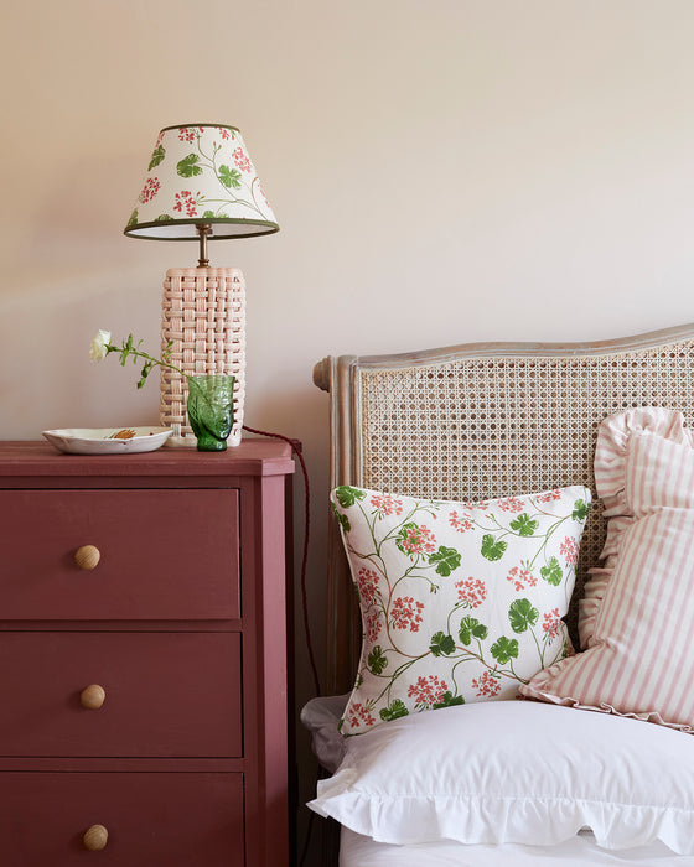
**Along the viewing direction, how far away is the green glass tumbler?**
6.7ft from the camera.

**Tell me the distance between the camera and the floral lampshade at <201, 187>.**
About 7.0ft from the camera.

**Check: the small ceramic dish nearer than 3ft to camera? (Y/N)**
N

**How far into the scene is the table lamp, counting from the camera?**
I'd say 7.1ft.

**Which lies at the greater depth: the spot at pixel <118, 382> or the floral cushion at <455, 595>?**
Looks like the spot at pixel <118, 382>.

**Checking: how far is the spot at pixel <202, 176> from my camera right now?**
Depth: 7.0ft.

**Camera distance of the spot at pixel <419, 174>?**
7.8ft or so.

